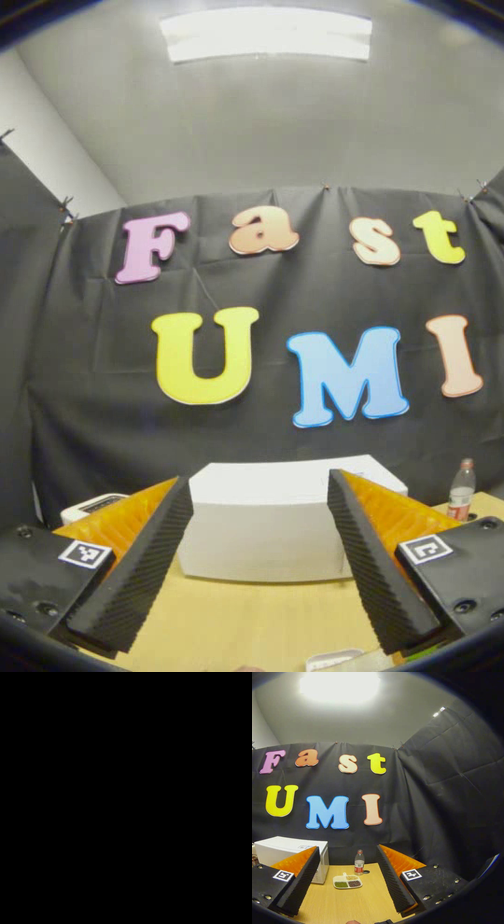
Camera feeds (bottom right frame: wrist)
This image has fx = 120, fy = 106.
> Taking depth into account, what's the distance between the spot at pixel (334, 728) and the food tray at (348, 881)?
[A] 259 centimeters
[B] 121 centimeters
A
> Find which of the spot at pixel (325, 846) and the food tray at (348, 881) lies farther from the camera.
[A] the spot at pixel (325, 846)
[B] the food tray at (348, 881)
A
> What is the distance between the camera and the spot at pixel (276, 833)?
[A] 40 centimeters
[B] 58 centimeters
[C] 83 centimeters
B
> Tell me the depth offset from the spot at pixel (379, 779) to the spot at pixel (334, 728).
[A] 36 centimeters
[B] 70 centimeters
B
> What distance is the spot at pixel (407, 763) from the camera at?
[A] 290 centimeters
[B] 174 centimeters
[C] 104 centimeters
[D] 62 centimeters
C
> The spot at pixel (259, 811) — depth?
[A] 54 centimeters
[B] 203 centimeters
[C] 28 centimeters
[D] 105 centimeters
A
> How far into the scene is the spot at pixel (291, 840), counting from the camera?
[A] 56 centimeters
[B] 26 centimeters
A
